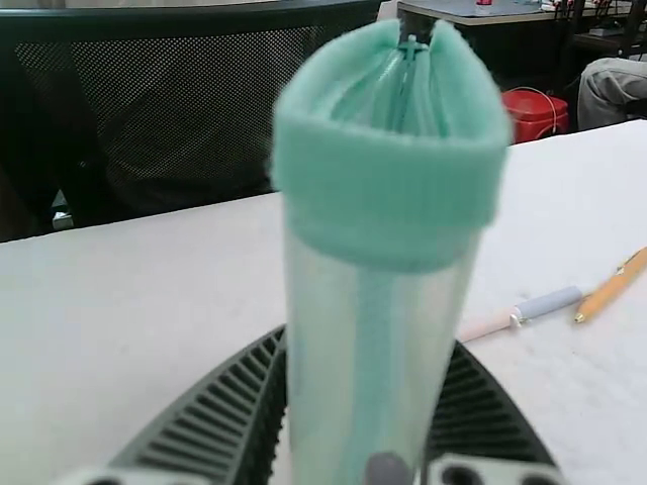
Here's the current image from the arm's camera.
Operator: Tell me how far into the scene the surface at (240, 138) sits, measured from the camera. (Unit: meters)
Robot: 0.627 meters
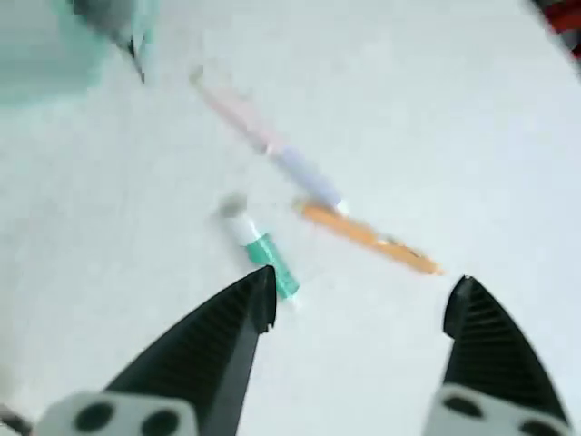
Operator: Tell me how far into the scene the glue stick located at (264, 254) sits, measured from the camera. (Unit: meters)
Robot: 0.284 meters
